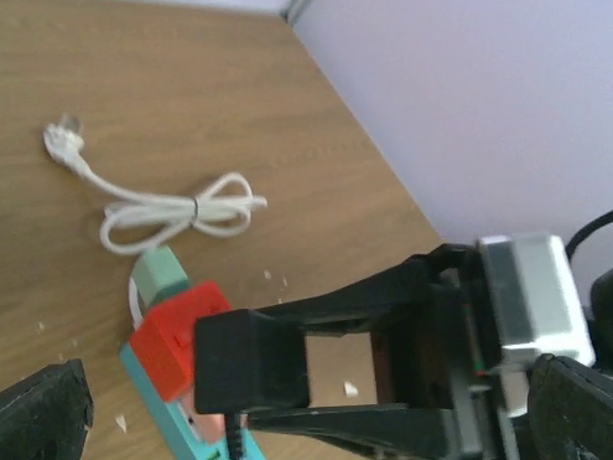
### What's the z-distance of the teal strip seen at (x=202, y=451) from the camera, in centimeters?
36.9 centimeters.

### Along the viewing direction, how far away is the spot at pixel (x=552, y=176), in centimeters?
68.9 centimeters.

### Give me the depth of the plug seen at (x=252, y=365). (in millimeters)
170 millimeters.

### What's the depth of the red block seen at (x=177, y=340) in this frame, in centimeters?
33.9 centimeters.

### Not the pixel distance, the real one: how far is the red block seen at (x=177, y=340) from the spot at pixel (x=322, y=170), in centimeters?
40.8 centimeters.

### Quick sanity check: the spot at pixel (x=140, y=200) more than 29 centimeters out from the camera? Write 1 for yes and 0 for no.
1

